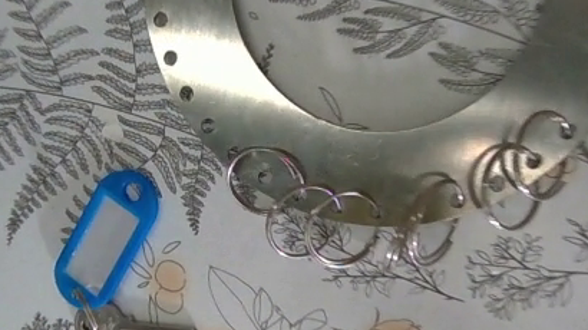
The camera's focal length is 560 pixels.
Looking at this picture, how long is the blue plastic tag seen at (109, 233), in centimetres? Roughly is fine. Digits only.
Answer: 5
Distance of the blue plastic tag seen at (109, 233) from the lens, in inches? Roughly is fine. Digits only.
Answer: 7
